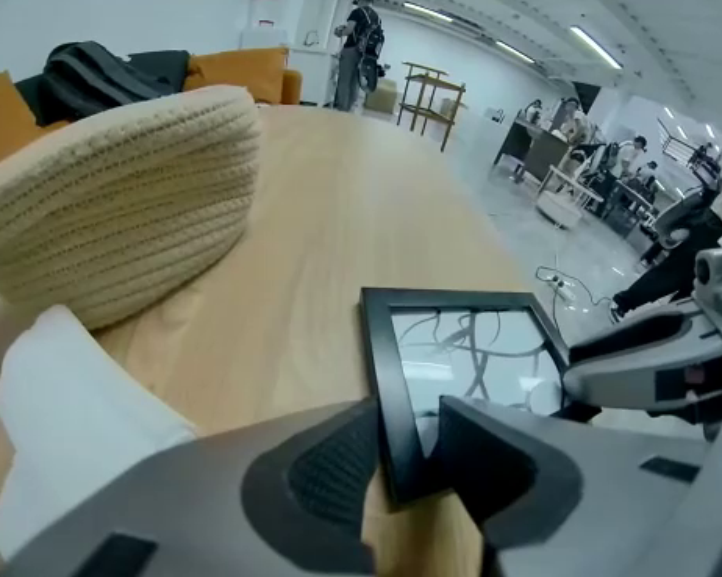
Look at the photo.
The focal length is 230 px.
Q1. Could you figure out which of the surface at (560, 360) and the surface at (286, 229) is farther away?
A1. the surface at (286, 229)

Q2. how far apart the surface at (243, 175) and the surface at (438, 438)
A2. 18.8 cm

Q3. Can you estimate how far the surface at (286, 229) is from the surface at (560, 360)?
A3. 23.4 cm

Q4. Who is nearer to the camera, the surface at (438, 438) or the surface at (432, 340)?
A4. the surface at (438, 438)

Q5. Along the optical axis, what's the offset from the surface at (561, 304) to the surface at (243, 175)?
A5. -80.7 cm

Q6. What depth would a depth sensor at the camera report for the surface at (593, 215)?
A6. 283.2 cm

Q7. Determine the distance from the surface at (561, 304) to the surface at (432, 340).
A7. 127.6 cm

